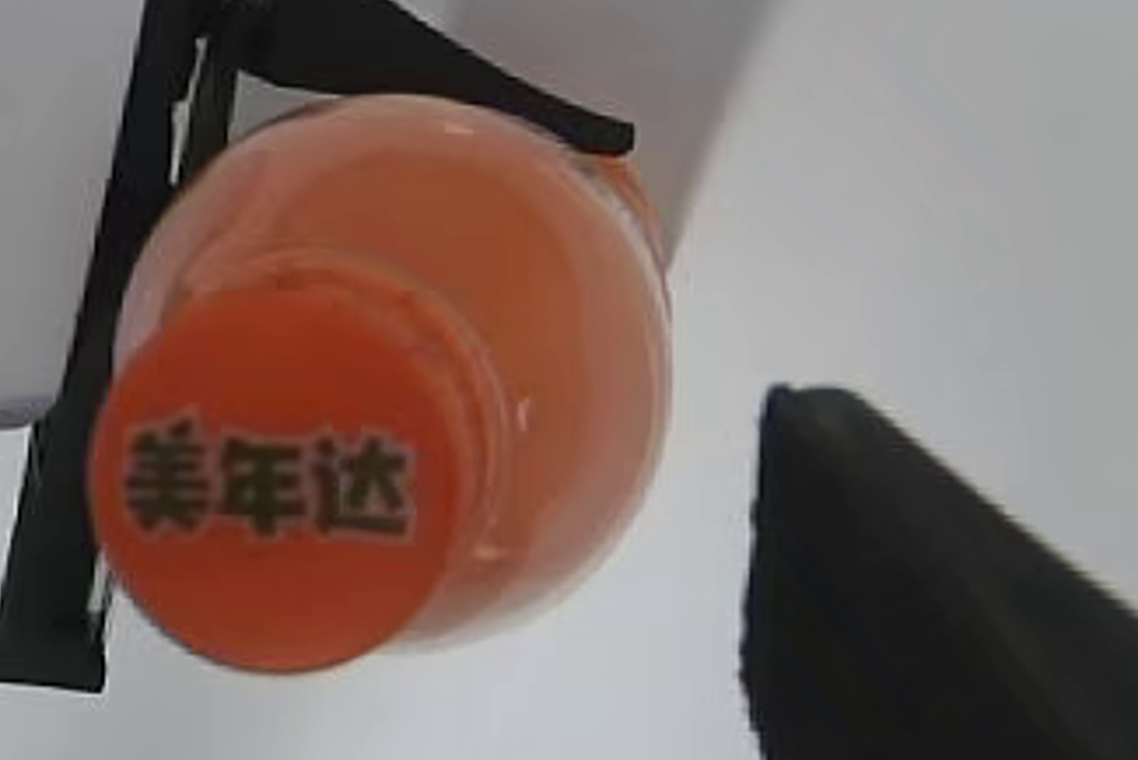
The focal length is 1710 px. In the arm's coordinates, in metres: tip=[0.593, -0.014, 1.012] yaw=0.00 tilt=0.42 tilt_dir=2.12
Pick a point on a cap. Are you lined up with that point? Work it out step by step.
Cap: at (271, 474)
Where the gripper would land: (339, 510)
Error right in the image ≈ -0.005 m
Error up in the image ≈ 0.002 m
Image right, in the arm's axes = (cos(yaw), sin(yaw)) = (cos(0.00), sin(0.00)) = (1.000, 0.000)
Image up, in the arm's axes = (-sin(yaw), cos(yaw)) = (0.000, 1.000)
Move = error right × image right + error up × image up = -0.005 × (1.000, 0.000) + 0.002 × (0.000, 1.000) = (-0.005, 0.002) m
Target = tip + move = (0.593, -0.014) + (-0.005, 0.002) = (0.588, -0.012) m
Length of the move = √((-0.005)² + 0.002²) = 0.005 m
Lined up (within 0.02 m)? 0.005 < 0.02, so yes
